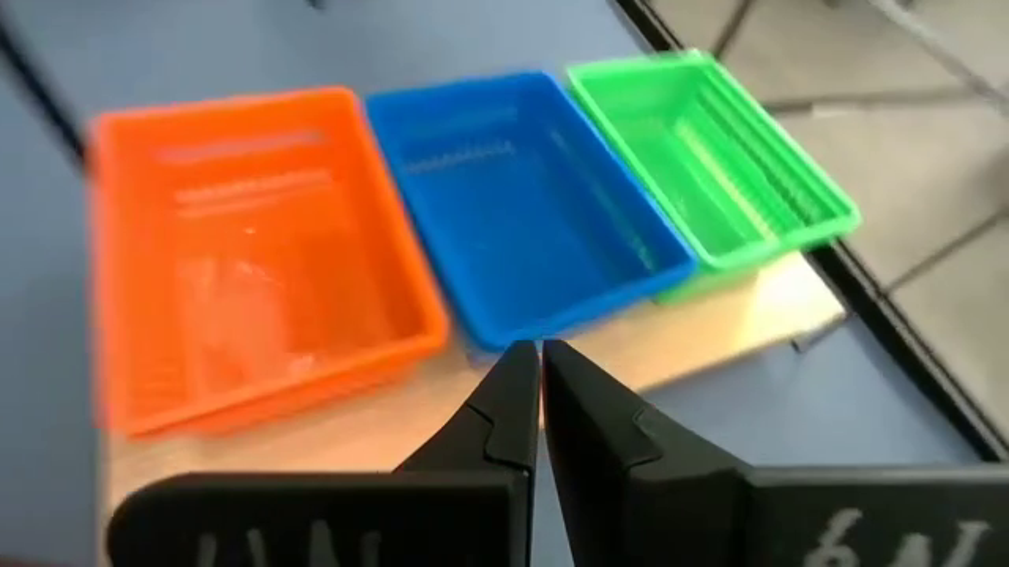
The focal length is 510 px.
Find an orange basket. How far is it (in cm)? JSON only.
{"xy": [271, 309], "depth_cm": 25.9}
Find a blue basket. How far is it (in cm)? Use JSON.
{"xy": [555, 244], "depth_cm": 30.8}
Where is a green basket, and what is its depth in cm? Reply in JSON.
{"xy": [754, 205], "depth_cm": 32.9}
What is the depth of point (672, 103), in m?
0.36
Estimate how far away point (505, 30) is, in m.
0.53
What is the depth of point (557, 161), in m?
0.32
